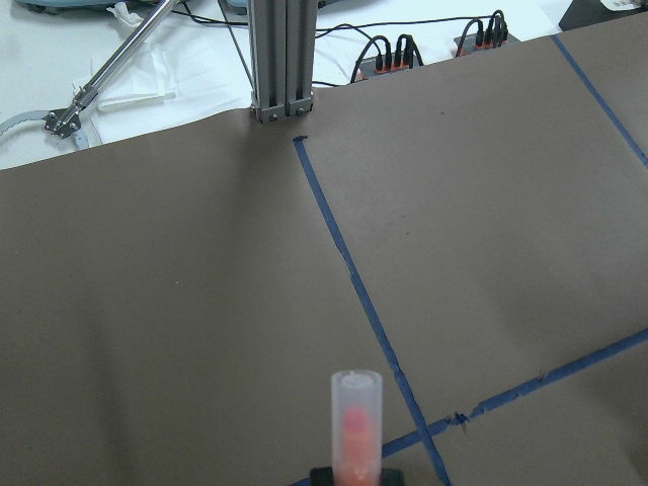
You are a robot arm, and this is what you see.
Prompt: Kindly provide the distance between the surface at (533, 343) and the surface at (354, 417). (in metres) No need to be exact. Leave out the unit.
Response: 0.35

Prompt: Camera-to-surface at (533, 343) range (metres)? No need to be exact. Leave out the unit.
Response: 0.47

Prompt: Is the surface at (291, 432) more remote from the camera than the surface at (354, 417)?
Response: yes

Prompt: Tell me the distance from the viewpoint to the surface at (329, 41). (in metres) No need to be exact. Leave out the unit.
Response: 0.76

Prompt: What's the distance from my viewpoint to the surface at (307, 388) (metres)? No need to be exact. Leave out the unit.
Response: 0.43

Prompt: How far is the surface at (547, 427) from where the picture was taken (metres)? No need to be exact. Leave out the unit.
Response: 0.43

